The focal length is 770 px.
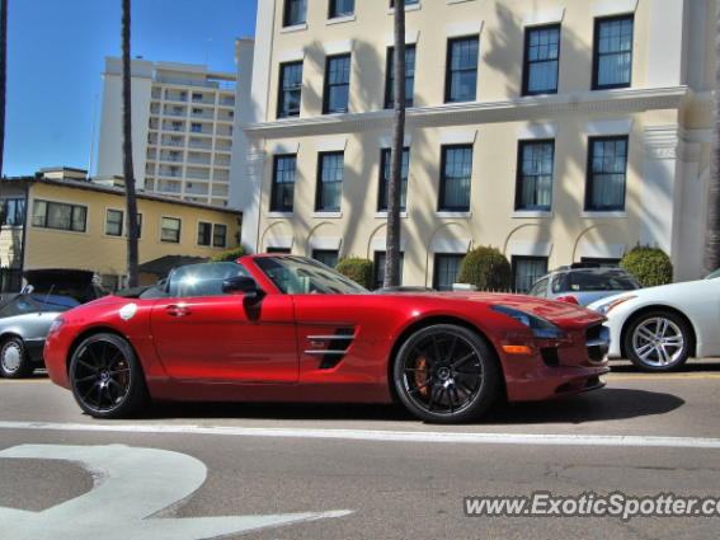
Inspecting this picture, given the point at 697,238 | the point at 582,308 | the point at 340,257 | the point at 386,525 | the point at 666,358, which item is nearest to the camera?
the point at 386,525

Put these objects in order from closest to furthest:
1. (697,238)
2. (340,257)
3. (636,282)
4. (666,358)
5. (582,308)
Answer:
1. (582,308)
2. (666,358)
3. (636,282)
4. (697,238)
5. (340,257)

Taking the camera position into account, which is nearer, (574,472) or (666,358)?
(574,472)

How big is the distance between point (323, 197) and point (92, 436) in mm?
19221

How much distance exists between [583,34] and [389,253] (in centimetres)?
785

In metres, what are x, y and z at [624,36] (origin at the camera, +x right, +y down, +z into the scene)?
(6.93, -6.13, 20.19)

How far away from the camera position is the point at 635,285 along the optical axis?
38.3 ft

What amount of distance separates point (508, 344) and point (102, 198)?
111 ft

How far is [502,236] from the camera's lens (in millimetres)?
21431

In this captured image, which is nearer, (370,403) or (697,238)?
(370,403)

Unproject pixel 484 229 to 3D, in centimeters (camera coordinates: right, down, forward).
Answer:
(351, -115, 2175)

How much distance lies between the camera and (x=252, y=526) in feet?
12.0

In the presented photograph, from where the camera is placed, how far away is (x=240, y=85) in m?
45.0

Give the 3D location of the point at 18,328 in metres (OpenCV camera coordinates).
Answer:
(-5.60, 0.96, 12.68)

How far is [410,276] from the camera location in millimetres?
22773

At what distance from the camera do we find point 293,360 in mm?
6007

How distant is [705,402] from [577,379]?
1480 mm

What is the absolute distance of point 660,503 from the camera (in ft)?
12.2

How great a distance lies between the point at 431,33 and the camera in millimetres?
22863

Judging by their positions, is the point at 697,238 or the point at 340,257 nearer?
the point at 697,238

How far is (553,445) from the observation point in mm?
4888

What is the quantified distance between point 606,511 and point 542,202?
18.1 meters

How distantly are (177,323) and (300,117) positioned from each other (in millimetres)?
19326
